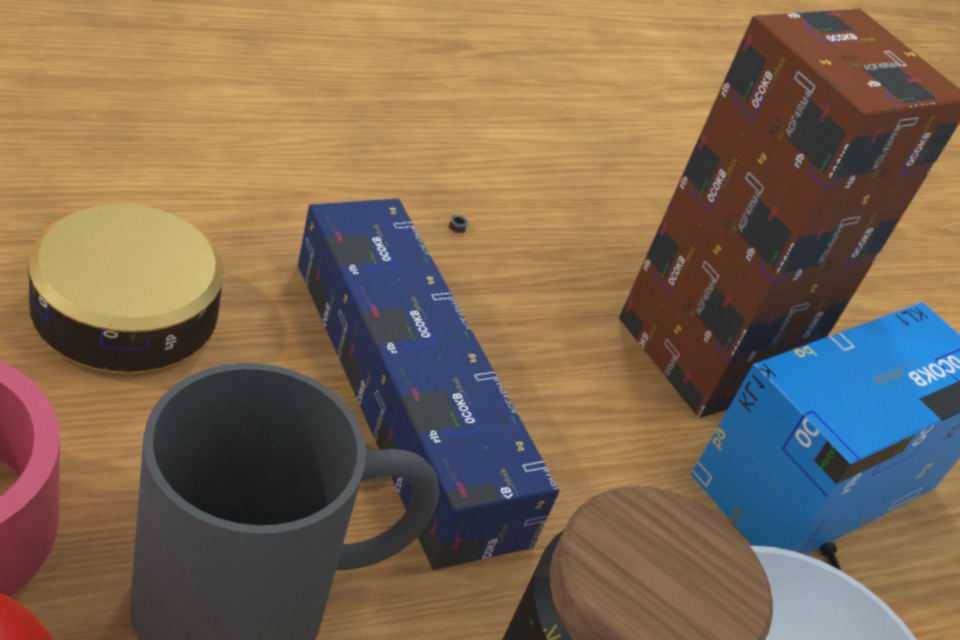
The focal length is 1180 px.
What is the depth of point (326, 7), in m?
0.809
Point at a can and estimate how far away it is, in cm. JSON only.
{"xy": [124, 288], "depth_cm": 51.8}
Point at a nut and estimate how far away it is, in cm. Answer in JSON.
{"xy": [458, 224], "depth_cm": 66.0}
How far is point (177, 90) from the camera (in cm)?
69.6
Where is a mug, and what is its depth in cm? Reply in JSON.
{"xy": [256, 475], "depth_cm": 45.9}
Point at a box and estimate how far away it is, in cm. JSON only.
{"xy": [786, 197], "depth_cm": 52.0}
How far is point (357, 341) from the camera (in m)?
0.542
